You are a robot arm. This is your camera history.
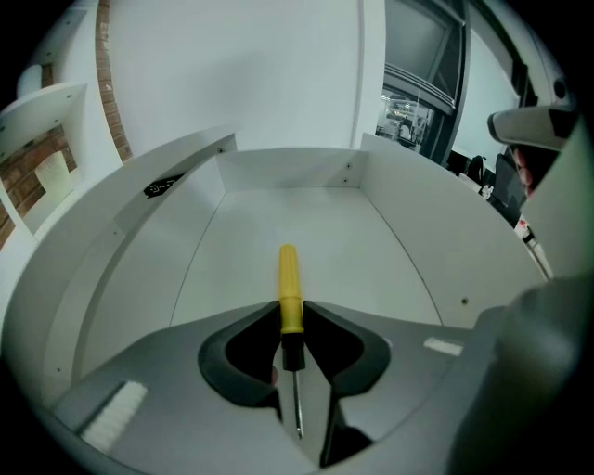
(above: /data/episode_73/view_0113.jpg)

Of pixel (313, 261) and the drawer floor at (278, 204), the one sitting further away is the drawer floor at (278, 204).
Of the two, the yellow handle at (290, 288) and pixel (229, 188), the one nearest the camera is the yellow handle at (290, 288).
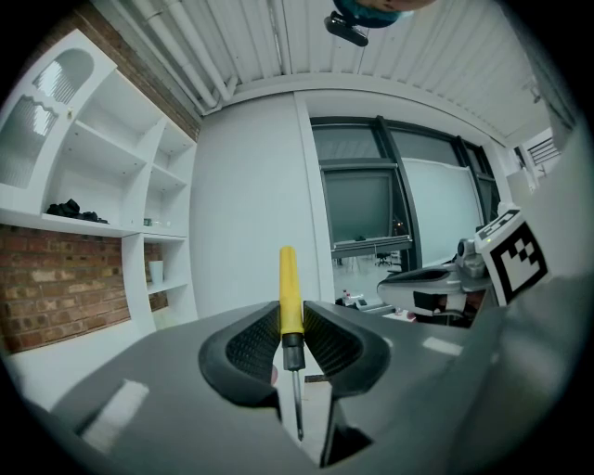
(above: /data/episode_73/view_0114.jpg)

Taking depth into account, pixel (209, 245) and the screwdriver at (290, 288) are 111 cm apart.
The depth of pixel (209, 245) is 101 cm.
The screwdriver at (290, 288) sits 12 cm from the camera.
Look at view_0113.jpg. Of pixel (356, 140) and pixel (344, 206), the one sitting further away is pixel (356, 140).
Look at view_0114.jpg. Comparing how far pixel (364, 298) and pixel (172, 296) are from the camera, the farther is pixel (364, 298).
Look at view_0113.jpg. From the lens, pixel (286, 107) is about 42 cm away.
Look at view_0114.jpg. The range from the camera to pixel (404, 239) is 122 cm.
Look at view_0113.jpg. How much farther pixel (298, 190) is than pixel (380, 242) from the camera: 9 cm.
